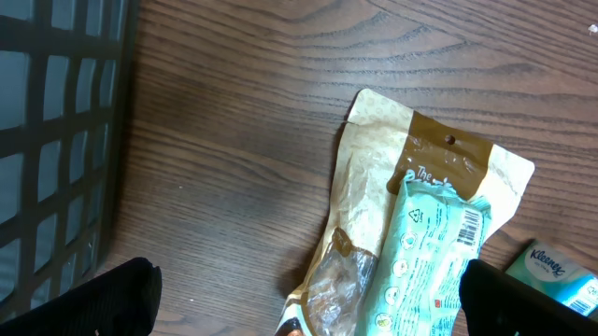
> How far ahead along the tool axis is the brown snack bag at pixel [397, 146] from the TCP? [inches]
~5.1 in.
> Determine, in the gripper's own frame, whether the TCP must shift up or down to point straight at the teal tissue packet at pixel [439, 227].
Down.
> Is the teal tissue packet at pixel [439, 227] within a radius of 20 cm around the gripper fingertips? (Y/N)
Y.
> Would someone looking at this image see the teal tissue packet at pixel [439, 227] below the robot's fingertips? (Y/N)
N.
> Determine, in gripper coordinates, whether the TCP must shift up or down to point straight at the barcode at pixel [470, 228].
Down.
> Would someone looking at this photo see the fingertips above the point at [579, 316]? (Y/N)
Y.
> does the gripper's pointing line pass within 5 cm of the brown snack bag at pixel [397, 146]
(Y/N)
N.
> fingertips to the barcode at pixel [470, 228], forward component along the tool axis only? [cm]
~10.2 cm.
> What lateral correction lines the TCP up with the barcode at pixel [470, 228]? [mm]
Right 120 mm.
